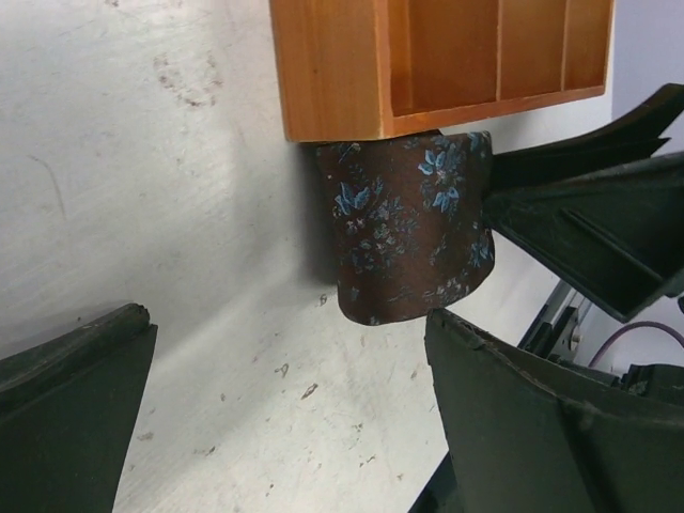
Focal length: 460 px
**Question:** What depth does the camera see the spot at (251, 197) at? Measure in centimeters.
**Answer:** 17.8 cm

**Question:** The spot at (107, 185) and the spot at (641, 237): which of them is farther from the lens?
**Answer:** the spot at (641, 237)

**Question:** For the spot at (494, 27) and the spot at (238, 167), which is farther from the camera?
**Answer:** the spot at (494, 27)

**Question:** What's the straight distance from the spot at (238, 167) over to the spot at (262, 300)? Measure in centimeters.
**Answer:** 5.5 cm

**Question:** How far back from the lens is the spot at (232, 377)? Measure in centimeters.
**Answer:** 18.3 cm

